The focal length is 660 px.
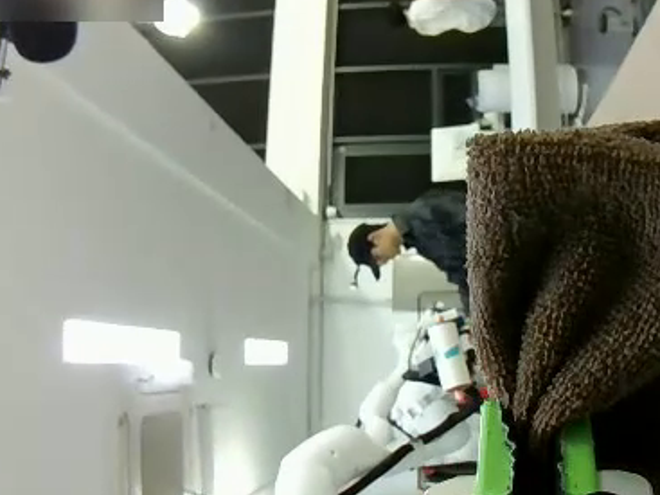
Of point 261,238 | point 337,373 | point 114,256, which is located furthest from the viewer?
point 337,373

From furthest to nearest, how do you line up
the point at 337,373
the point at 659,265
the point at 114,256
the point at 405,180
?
the point at 405,180, the point at 337,373, the point at 114,256, the point at 659,265

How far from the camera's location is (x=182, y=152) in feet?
11.981

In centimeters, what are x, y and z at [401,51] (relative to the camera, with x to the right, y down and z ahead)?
(72.1, -204.4, 660.4)

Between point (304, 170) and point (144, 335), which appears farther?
point (304, 170)

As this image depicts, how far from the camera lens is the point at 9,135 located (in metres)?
2.191

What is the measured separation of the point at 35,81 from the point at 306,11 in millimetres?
4594

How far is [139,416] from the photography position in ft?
9.823

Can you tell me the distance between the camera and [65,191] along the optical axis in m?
2.539

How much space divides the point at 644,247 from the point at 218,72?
6.742m

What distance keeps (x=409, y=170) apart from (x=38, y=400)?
15.994 feet

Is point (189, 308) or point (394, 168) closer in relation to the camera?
point (189, 308)

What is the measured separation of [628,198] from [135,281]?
3.140 meters

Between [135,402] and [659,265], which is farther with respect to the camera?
[135,402]

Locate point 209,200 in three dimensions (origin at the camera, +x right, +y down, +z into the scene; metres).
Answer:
(-0.746, -0.286, 4.002)

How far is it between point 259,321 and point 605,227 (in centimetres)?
468.7

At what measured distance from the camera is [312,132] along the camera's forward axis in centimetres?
631.8

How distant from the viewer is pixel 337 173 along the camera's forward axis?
6694 millimetres

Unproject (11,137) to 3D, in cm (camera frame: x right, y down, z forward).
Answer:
(-117.3, -39.5, 220.1)

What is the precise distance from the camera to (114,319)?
2864 millimetres

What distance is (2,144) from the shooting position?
2.147 metres

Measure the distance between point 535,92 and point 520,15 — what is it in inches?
13.28

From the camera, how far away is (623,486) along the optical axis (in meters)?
0.105
